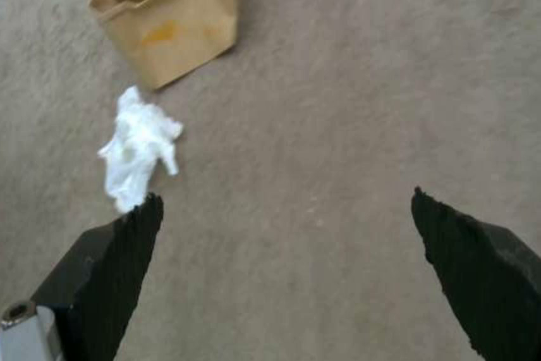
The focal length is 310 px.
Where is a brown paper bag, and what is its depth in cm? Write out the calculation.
Position in the image: (169, 25)
Edge pixels: (107, 33), (235, 33)
Size in pixels = 235 - 107 = 128 px
Physical size ≈ 13.9 cm
Depth = focal length * physical size / size in pixels = 310 * 13.9 / 128 = 33.7 cm
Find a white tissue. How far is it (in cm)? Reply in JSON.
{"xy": [146, 133], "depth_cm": 35.4}
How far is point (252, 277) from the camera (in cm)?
31.9
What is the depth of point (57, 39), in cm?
44.2
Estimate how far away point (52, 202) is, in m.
0.40
